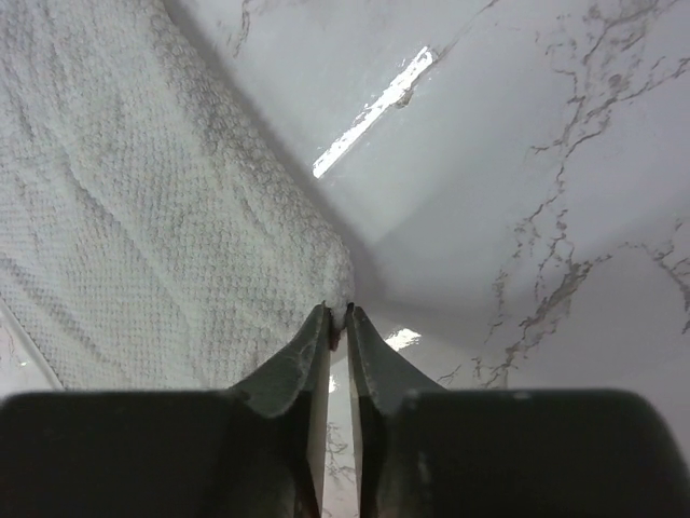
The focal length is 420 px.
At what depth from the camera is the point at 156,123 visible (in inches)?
6.60

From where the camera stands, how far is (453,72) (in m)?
0.122

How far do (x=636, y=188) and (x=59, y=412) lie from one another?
0.129 meters

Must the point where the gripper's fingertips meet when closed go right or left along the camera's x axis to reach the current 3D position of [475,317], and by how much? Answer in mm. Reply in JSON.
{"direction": "right", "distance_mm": 46}

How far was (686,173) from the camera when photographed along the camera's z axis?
104 mm

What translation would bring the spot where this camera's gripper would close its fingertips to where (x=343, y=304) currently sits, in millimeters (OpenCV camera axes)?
(2, -4, 5)

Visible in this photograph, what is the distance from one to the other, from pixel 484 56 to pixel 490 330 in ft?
0.273

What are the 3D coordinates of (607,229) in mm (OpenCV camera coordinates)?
(73, -8, 115)

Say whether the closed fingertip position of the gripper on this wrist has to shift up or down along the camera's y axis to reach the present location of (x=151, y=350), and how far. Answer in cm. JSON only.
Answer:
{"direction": "down", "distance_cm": 2.4}

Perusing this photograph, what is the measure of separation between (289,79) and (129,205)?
9.4 cm

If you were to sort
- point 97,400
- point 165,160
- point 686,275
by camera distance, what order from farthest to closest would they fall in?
point 165,160 > point 686,275 > point 97,400

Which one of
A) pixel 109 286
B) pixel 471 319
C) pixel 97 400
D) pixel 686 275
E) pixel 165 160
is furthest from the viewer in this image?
pixel 109 286

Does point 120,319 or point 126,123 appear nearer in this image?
point 126,123

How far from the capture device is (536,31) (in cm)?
11.0

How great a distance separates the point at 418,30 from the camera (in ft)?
0.405

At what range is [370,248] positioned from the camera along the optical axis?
0.492ft

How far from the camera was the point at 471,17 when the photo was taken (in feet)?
0.382

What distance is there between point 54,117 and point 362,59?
0.152 meters

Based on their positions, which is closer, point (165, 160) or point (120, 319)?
point (165, 160)

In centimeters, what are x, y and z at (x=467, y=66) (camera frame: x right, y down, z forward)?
(3.6, -5.6, 12.0)

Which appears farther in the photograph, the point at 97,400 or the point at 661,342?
the point at 661,342

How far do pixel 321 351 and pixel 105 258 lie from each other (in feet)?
0.470

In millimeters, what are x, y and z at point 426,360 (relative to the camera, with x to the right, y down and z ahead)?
(30, 36, 152)

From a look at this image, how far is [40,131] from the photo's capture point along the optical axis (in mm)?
200

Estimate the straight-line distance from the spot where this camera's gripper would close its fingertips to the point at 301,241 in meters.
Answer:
0.031

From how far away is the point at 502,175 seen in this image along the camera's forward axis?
12.3 cm

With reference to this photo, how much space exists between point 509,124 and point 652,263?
5.4 cm
